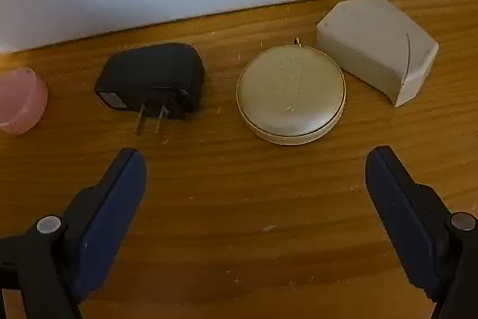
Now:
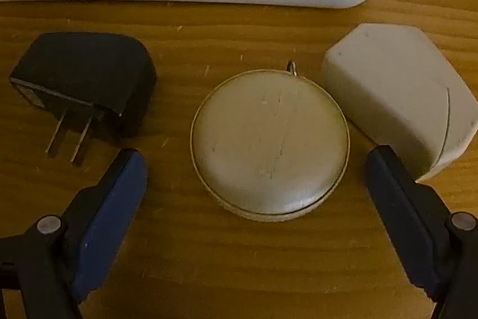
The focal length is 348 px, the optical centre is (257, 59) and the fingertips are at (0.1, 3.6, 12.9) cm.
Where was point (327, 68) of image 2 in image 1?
[320, 37]
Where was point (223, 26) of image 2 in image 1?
[244, 26]
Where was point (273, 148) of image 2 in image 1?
[293, 95]
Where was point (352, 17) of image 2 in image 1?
[336, 0]
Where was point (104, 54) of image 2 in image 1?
[165, 57]
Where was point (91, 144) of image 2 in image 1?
[165, 123]
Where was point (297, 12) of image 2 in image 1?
[295, 5]
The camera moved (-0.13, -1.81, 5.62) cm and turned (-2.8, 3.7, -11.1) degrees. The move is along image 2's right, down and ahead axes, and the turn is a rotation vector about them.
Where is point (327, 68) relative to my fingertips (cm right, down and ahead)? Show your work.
Same point in image 1: (320, 37)
Lens distortion: small
Without the rotation = (320, 37) rotated by (2.8, -3.7, 11.1) degrees = (302, 31)
Parallax in y = 31 - 68 = -37 px
Pixels from centre = 31 - 59 = -28 px
Depth = (focal length * move down - pixels from centre * move ahead) / parallax = (348 * (-1.81) - (-28) * 5.62) / (-37) = (-629.88 - (-157.36)) / (-37) = -472.52 / (-37) = 12.8 cm
Right of the camera = (x - centre x) * depth / focal length = (327 - 257) * 12.8 / 348 = 2.6 cm
Down from the camera = (y - centre y) * depth / focal length = (68 - 59) * 12.8 / 348 = 0.3 cm
Offset = (right, down, depth) - fingertips = (2.6, 0.3, 12.8) - (0.1, 3.6, 12.9) = (2.5, -3.3, -0.1) cm
Between the fingers? no
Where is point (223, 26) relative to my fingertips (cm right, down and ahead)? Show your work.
Same point in image 1: (244, 26)
Lens distortion: small
Without the rotation = (244, 26) rotated by (2.8, -3.7, 11.1) degrees = (230, 5)
Parallax in y = 5 - 26 = -21 px
Pixels from centre = 5 - 59 = -54 px
Depth = (focal length * move down - pixels from centre * move ahead) / parallax = (348 * (-1.81) - (-54) * 5.62) / (-21) = (-629.88 - (-303.48)) / (-21) = -326.4 / (-21) = 15.5 cm
Right of the camera = (x - centre x) * depth / focal length = (223 - 257) * 15.5 / 348 = -1.5 cm
Down from the camera = (y - centre y) * depth / focal length = (26 - 59) * 15.5 / 348 = -1.5 cm
Offset = (right, down, depth) - fingertips = (-1.5, -1.5, 15.5) - (0.1, 3.6, 12.9) = (-1.6, -5.1, 2.6) cm
Between the fingers? no
